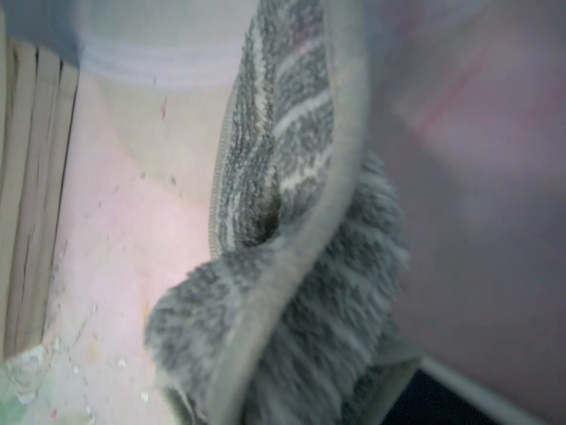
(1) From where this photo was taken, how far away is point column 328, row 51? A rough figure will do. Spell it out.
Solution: Six centimetres
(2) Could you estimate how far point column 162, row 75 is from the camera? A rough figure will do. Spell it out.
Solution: Twelve centimetres
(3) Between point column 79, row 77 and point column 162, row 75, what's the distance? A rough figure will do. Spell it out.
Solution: Seven centimetres
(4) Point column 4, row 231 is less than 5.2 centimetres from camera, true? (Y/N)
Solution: N
